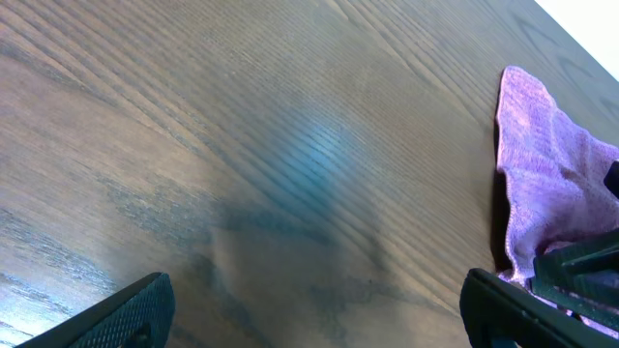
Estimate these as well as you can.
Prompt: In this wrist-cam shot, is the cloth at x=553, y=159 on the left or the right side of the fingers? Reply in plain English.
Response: To grasp the cloth at x=553, y=159, the jaws have to slide right.

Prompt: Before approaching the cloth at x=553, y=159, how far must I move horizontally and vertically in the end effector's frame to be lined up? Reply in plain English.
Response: The sideways and vertical offset from the gripper's axis to the cloth at x=553, y=159 is 10.0 inches to the right and 2.3 inches down.

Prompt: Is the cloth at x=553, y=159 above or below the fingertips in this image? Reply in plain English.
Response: The cloth at x=553, y=159 appears above the fingertips in the image.

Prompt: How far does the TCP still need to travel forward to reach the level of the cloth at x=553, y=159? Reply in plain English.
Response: In the gripper's forward direction, the gap from the tips to the cloth at x=553, y=159 measures 9.0 inches.

